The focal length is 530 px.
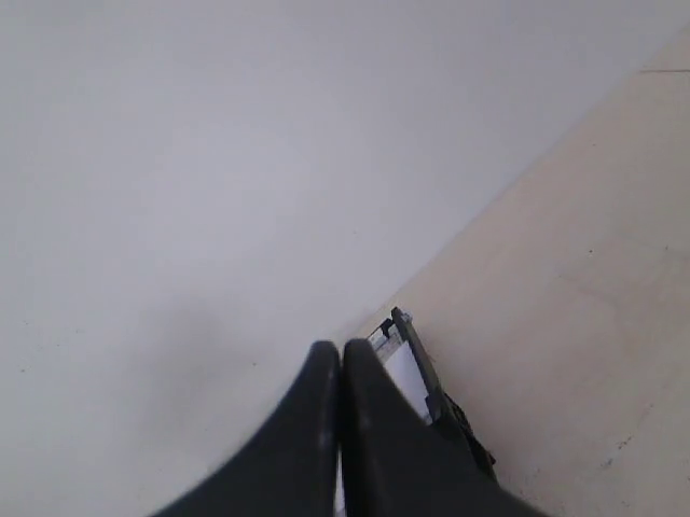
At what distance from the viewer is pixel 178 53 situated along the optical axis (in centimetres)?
59.2

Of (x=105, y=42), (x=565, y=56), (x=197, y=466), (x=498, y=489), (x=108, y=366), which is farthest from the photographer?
(x=197, y=466)

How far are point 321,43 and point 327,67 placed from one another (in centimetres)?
2.6

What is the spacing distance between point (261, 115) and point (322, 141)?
0.077 meters

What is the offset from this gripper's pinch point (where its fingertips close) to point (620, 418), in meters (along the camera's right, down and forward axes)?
(0.172, 0.082, 0.213)

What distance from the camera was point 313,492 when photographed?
6.3 cm

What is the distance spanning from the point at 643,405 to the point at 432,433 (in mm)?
308

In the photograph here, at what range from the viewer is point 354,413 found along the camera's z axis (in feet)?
0.296

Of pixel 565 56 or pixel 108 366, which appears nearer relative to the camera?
pixel 565 56

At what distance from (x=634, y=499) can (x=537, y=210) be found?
13.69 inches

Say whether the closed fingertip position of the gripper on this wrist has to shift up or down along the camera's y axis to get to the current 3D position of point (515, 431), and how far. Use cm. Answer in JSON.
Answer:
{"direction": "down", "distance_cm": 11.0}

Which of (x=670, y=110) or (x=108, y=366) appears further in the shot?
(x=108, y=366)

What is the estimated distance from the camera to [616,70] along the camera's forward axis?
2.092 ft

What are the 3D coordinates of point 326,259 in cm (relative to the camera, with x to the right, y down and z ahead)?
(-2.2, 3.0, 67.9)

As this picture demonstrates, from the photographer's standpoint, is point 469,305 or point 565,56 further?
point 565,56

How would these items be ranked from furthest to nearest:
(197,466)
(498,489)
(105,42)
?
(197,466), (105,42), (498,489)

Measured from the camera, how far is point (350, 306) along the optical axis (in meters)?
0.702

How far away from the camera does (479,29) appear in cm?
61.1

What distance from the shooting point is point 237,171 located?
0.636 meters

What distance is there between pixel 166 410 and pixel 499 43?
0.632 m

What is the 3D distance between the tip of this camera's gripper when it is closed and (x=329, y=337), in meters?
0.602

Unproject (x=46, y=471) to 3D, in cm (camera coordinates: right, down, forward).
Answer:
(-40.7, 32.4, 73.7)

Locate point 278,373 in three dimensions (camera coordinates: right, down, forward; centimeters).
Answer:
(-8.8, 18.7, 72.3)

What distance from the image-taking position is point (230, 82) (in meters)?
0.606

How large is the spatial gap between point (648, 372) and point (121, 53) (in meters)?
0.578

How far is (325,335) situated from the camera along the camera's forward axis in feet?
2.334

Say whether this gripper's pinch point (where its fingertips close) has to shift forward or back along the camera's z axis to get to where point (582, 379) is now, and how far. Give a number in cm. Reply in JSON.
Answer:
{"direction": "forward", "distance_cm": 25.7}
